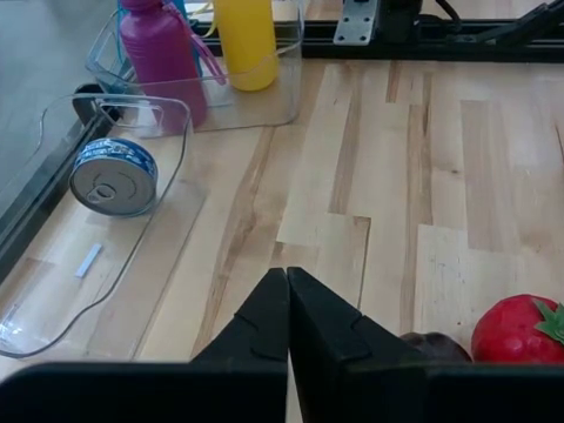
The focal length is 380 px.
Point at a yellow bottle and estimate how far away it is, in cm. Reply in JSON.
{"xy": [247, 54], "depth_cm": 48.4}
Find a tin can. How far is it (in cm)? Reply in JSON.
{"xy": [114, 172], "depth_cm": 37.4}
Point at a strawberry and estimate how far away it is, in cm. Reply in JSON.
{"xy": [526, 333], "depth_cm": 23.7}
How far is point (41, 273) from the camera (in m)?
0.397
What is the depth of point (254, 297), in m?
0.084
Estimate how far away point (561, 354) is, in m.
0.227
